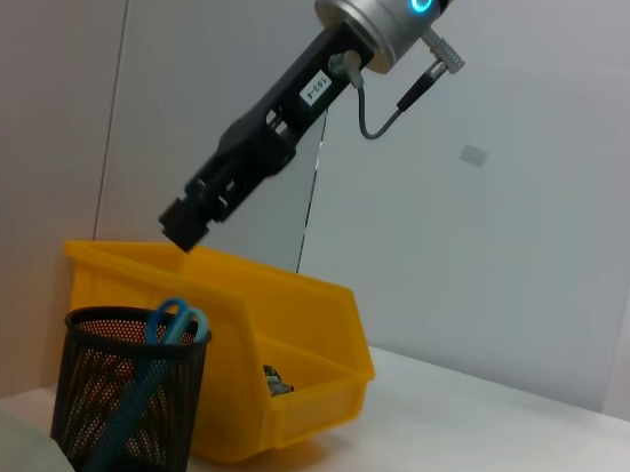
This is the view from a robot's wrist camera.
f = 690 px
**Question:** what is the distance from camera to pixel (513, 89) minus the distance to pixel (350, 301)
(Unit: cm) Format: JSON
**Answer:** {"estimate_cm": 28.1}

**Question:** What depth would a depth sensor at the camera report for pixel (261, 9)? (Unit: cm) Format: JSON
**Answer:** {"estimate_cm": 72.2}

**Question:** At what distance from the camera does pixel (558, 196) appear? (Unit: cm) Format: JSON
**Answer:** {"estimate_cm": 82.2}

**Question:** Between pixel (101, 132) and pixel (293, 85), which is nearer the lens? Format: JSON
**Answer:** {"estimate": "pixel (293, 85)"}

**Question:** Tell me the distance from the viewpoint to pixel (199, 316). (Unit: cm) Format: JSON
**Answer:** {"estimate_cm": 41.3}

